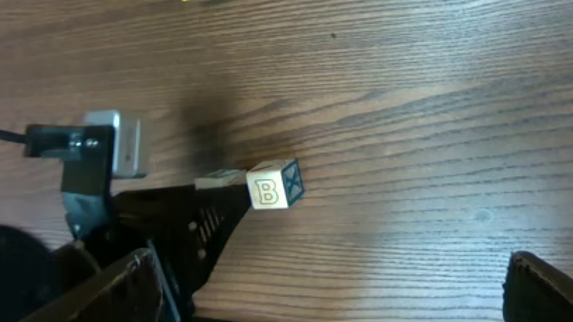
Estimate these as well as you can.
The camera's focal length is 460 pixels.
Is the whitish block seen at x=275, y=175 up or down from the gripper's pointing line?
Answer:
down
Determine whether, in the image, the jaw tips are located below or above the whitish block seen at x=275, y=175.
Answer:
below
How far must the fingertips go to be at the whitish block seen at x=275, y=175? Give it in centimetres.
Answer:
24.1
